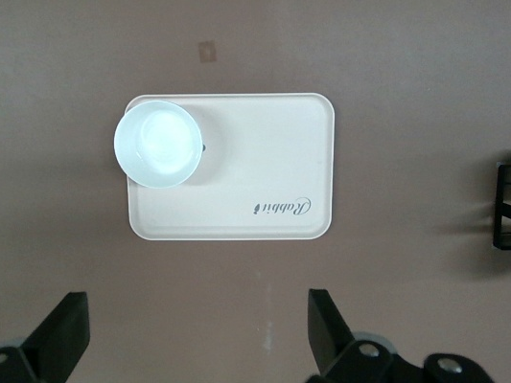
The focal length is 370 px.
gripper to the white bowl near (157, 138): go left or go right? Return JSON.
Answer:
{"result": "left"}
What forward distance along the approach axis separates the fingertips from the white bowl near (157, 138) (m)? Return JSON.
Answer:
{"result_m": 0.379}
